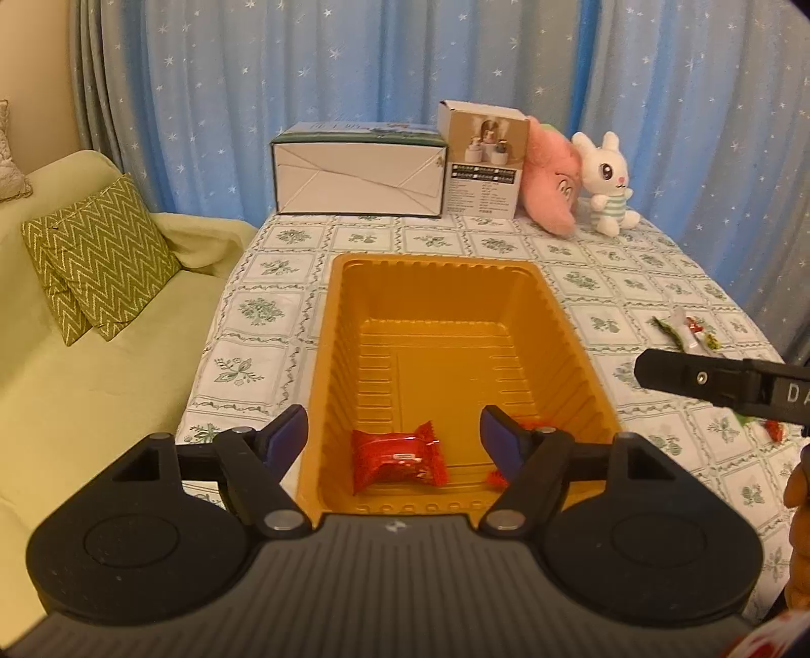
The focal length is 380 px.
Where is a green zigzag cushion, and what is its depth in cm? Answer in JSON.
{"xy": [108, 250], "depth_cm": 80.7}
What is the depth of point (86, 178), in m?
0.81
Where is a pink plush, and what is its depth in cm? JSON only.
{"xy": [552, 165], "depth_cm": 58.5}
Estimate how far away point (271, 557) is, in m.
0.05
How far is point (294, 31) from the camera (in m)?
0.71
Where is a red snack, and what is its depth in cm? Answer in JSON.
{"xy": [398, 455], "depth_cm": 24.5}
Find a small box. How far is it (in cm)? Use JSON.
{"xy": [338, 167], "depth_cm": 55.2}
